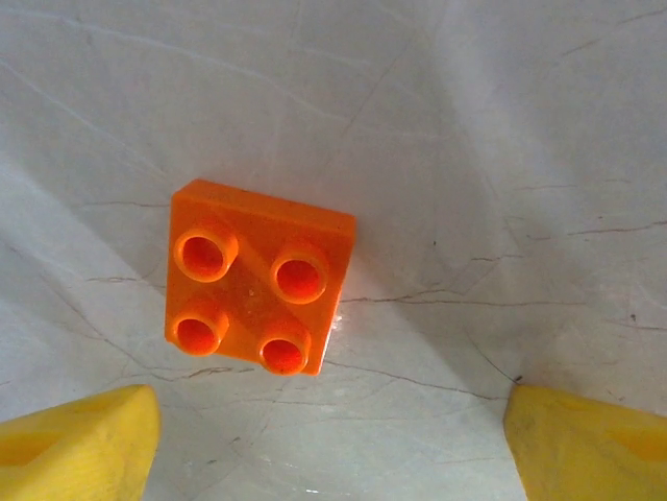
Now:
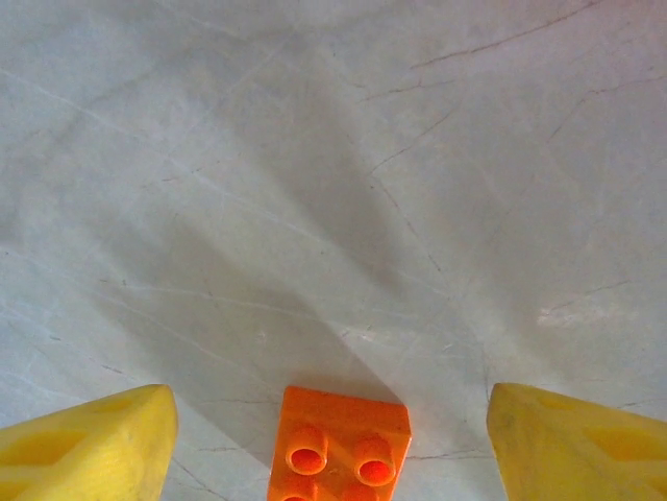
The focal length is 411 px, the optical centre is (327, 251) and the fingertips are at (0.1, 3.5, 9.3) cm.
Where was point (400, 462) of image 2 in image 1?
[340, 276]
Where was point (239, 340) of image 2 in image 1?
[125, 102]
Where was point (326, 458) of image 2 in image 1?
[232, 262]
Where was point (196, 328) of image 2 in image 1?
[66, 80]
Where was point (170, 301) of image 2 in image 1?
[26, 33]
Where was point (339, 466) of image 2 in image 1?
[252, 279]
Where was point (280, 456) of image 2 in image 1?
[172, 258]
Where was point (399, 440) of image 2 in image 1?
[338, 245]
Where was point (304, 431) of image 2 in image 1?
[204, 221]
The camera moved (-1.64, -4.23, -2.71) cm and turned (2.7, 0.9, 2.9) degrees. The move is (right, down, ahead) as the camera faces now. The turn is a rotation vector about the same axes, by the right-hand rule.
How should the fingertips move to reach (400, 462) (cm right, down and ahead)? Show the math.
Same point in image 1: (340, 276)
Lens distortion: small
With the camera's turn undone = (340, 276) rotated by (-2.7, -0.9, -2.9) degrees = (335, 295)
Disparity in y = 295 - 462 = -167 px
Pixels from centre = 295 - 251 = 44 px
Depth = (focal length × move down - pixels from centre × move ahead) / disparity = (411 × (-4.23) - 44 × (-2.71)) / (-167) = (-1738.53 - (-119.24)) / (-167) = -1619.29 / (-167) = 9.7 cm
Right of the camera = (x - centre x) × depth / focal length = (400 - 327) × 9.7 / 411 = 1.7 cm
Down from the camera = (y - centre y) × depth / focal length = (462 - 251) × 9.7 / 411 = 5.0 cm
Offset = (right, down, depth) - fingertips = (1.7, 5.0, 9.7) - (0.1, 3.5, 9.3) = (1.6, 1.5, 0.4) cm
Would the fingertips close on that exact spot? maybe
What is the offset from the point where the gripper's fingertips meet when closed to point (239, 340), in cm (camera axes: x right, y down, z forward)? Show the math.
Same point in image 1: (125, 102)
Lens distortion: small
With the camera's turn undone = (125, 102) rotated by (-2.7, -0.9, -2.9) degrees = (113, 133)
Disparity in y = 133 - 340 = -207 px
Pixels from centre = 133 - 251 = -118 px
Depth = (focal length × move down - pixels from centre × move ahead) / disparity = (411 × (-4.23) - (-118) × (-2.71)) / (-207) = (-1738.53 - 319.78) / (-207) = -2058.31 / (-207) = 9.9 cm
Right of the camera = (x - centre x) × depth / focal length = (239 - 327) × 9.9 / 411 = -2.1 cm
Down from the camera = (y - centre y) × depth / focal length = (340 - 251) × 9.9 / 411 = 2.1 cm
Offset = (right, down, depth) - fingertips = (-2.1, 2.1, 9.9) - (0.1, 3.5, 9.3) = (-2.2, -1.4, 0.6) cm
Would the fingertips close on that exact spot? maybe
